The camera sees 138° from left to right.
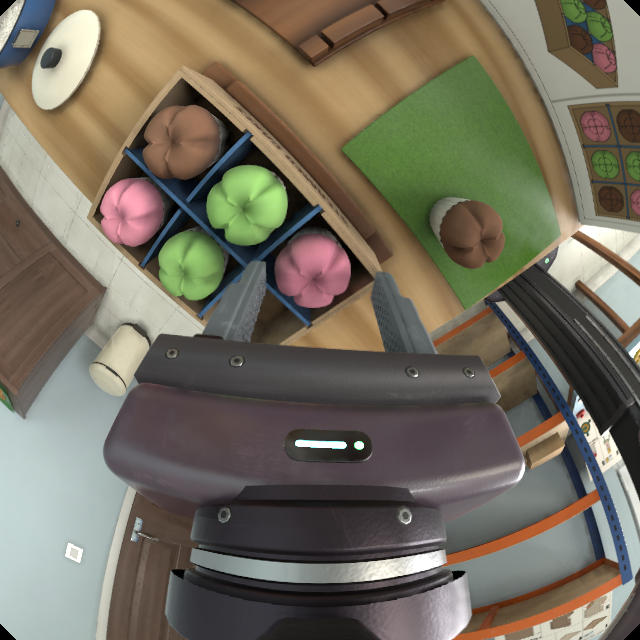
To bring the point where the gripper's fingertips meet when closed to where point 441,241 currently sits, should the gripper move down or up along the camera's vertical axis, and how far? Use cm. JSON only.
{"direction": "up", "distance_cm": 3.4}

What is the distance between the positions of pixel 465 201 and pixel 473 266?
1.86 inches

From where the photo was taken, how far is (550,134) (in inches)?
5.46

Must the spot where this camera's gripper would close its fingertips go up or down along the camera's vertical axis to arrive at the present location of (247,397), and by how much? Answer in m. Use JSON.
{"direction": "down", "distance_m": 0.044}

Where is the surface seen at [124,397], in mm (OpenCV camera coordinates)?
(-1210, 480, 1287)

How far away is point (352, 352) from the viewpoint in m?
0.079

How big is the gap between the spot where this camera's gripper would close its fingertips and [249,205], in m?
0.062

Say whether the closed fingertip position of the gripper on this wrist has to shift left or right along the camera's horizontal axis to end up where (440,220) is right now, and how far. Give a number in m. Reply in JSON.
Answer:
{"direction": "right", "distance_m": 0.089}

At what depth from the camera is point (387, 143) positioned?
16.7 centimetres

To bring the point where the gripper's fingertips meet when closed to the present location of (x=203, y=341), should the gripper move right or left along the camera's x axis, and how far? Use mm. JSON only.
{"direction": "left", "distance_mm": 36}

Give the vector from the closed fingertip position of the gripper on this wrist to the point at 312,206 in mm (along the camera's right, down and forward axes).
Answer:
(-5, -50, 2)

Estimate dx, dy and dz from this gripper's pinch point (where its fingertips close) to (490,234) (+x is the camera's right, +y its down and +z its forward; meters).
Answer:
(0.115, -0.033, -0.014)

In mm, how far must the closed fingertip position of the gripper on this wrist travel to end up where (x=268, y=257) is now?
66

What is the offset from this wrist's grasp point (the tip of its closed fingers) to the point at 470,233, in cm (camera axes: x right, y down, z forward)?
(9.8, -3.2, -1.4)

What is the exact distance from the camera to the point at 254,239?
0.485 feet

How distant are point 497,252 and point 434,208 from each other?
0.216 feet

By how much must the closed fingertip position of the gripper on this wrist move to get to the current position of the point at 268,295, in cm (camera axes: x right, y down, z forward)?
(-4.7, 0.2, 7.8)

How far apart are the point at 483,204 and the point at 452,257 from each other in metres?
0.045

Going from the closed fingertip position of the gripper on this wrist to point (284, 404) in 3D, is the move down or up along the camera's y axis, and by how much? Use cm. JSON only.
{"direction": "down", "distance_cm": 4.5}

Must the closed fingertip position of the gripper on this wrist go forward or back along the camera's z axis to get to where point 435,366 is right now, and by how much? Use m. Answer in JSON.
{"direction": "back", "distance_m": 0.086}
